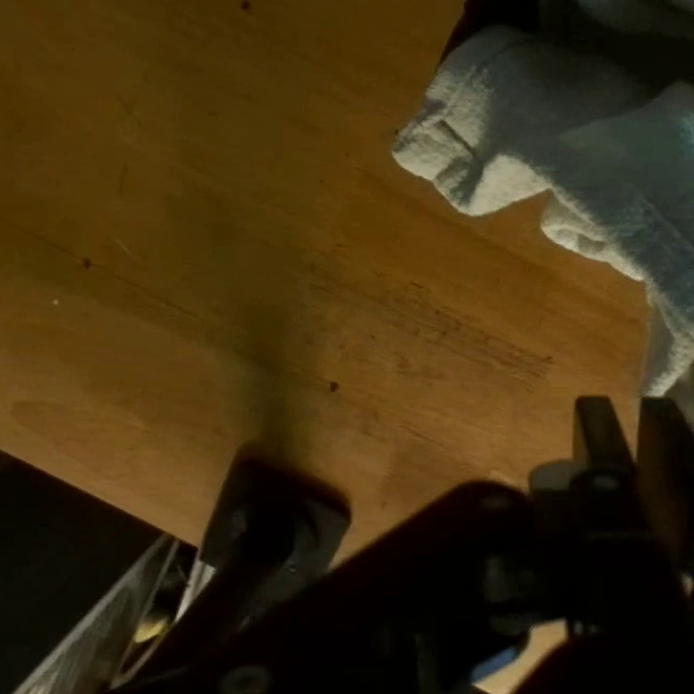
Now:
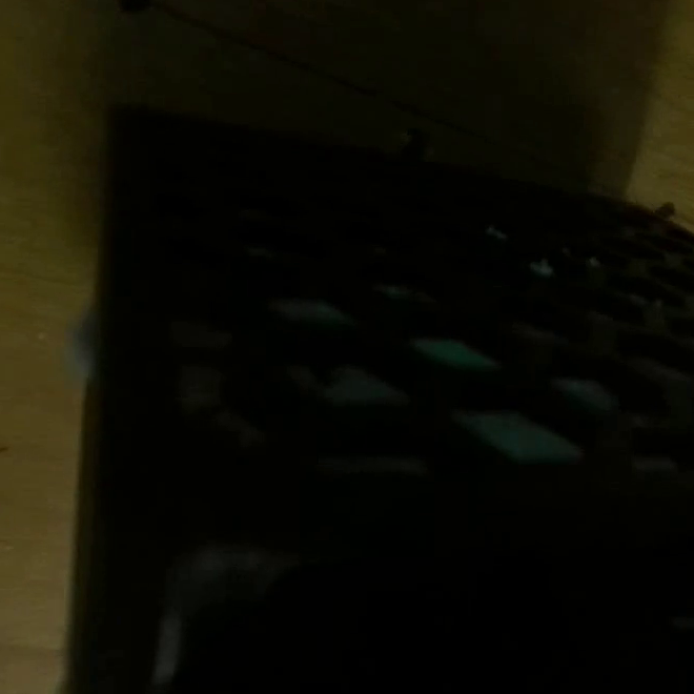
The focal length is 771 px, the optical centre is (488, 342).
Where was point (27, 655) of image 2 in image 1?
[440, 221]
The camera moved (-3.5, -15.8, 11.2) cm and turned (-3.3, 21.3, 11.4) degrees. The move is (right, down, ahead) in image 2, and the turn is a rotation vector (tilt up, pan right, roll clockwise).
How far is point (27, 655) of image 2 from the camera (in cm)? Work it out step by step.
Same point in image 1: (440, 221)
Lens distortion: small
With the camera's turn undone = (440, 221) rotated by (3.3, -21.3, -11.4) degrees = (98, 204)
Disparity in y = 204 - 655 = -451 px
Pixels from centre = 204 - 342 = -138 px
Depth = (focal length * move down - pixels from centre * move ahead) / disparity = (771 * (-15.8) - (-138) * 11.2) / (-451) = (-12181.8 - (-1545.6)) / (-451) = -10636.2 / (-451) = 23.6 cm
